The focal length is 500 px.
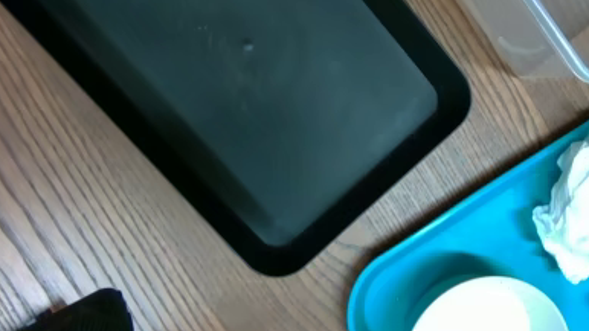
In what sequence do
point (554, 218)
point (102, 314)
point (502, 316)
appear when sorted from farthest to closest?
point (502, 316)
point (554, 218)
point (102, 314)

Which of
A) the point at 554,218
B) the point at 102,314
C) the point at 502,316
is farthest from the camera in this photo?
the point at 502,316

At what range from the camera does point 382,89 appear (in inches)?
13.87

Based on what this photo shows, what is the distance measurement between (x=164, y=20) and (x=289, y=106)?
102 millimetres

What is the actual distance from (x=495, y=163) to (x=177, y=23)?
9.84 inches

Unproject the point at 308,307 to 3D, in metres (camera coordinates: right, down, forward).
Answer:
(0.012, 0.102, 0.365)

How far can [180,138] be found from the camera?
13.90 inches

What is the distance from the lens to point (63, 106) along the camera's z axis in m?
0.350

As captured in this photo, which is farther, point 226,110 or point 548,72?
point 226,110

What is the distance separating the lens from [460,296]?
1.168ft

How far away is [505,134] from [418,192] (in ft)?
0.265

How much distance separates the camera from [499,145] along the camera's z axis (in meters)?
0.359

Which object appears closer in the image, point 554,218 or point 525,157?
point 554,218

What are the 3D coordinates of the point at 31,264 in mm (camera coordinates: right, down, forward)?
(-171, 65, 358)

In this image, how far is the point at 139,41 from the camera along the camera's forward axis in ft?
1.141

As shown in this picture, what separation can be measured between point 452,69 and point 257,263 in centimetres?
19.8

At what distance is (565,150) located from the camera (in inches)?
13.81

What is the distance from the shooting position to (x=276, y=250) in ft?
1.181

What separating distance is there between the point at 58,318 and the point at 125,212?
28.2 centimetres

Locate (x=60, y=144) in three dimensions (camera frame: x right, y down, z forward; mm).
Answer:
(-153, -15, 352)

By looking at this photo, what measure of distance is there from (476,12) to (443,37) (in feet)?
0.102

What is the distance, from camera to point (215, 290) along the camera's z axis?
0.362m

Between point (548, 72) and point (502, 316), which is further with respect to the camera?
point (502, 316)
